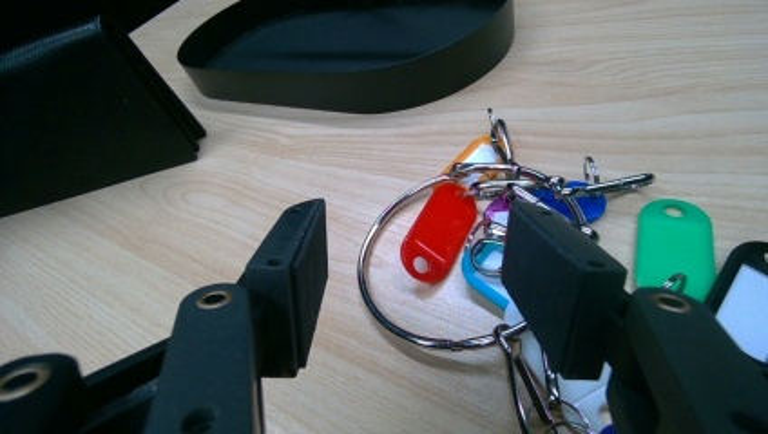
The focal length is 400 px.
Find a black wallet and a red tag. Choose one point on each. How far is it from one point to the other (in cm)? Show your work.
Black wallet: at (100, 127), depth ≈ 25.3 cm
Red tag: at (433, 243), depth ≈ 15.5 cm
Offset across the image ≈ 21.4 cm
Depth offset = 25.3 − 15.5 = 9.8 cm
Straight-line distance = √(offset across the image² + depth offset²) = √(21.4² + 9.8²) = 23.5 cm
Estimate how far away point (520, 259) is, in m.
0.093
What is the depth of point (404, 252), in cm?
15.4
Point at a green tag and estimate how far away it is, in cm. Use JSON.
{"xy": [676, 239], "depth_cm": 13.5}
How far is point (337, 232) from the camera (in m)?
0.189
